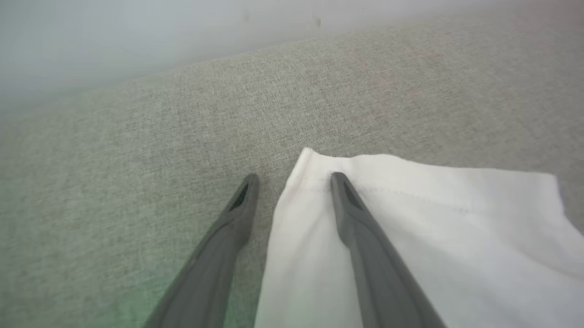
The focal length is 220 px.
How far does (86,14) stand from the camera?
0.18 meters

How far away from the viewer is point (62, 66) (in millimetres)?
209

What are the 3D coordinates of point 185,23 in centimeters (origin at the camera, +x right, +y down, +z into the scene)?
(-11.1, -15.7, 22.6)

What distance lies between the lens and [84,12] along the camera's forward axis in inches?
7.05

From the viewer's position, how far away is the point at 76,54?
206 millimetres

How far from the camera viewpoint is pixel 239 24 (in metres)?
0.25

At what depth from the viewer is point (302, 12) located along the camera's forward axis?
0.876 ft

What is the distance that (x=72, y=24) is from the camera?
0.18 meters

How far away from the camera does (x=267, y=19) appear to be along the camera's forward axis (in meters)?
0.26

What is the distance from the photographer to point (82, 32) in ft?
0.63
